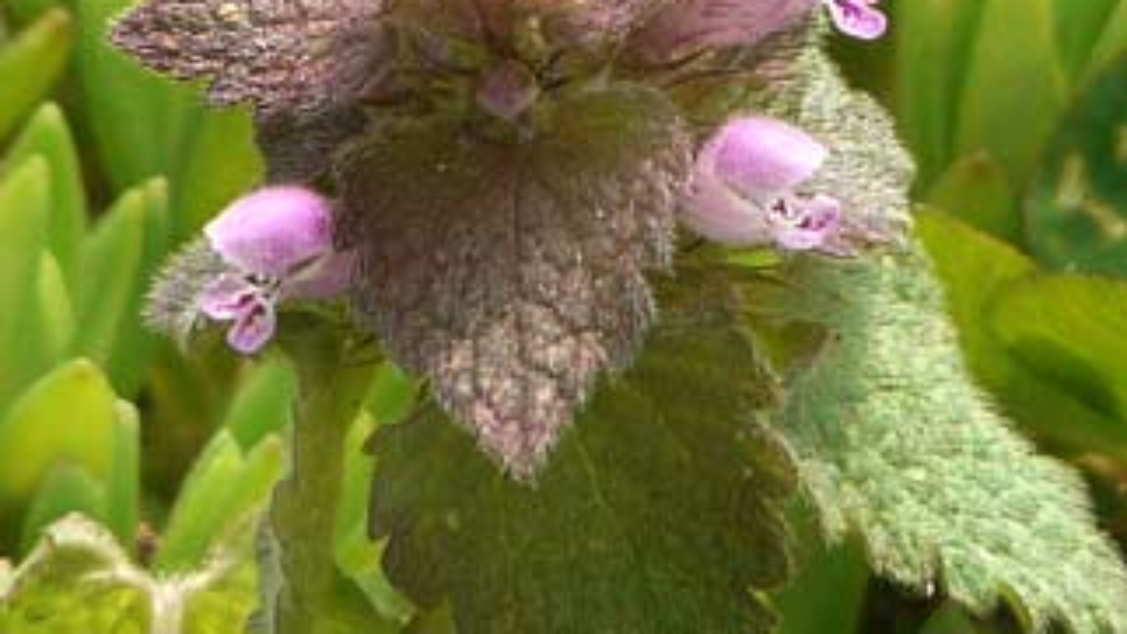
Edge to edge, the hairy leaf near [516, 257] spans 1.2cm.
